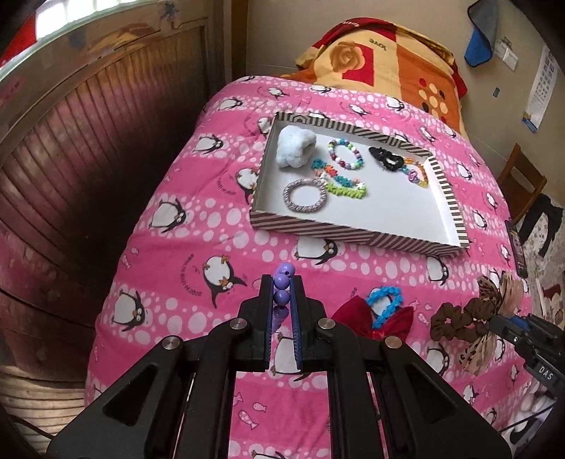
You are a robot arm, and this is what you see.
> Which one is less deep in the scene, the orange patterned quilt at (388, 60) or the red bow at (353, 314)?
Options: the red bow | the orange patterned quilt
the red bow
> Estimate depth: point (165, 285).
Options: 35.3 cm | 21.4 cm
21.4 cm
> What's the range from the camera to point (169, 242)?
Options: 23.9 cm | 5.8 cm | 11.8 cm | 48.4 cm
23.9 cm
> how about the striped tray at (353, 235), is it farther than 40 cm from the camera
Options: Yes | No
No
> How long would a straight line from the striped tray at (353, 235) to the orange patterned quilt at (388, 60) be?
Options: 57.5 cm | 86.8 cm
57.5 cm
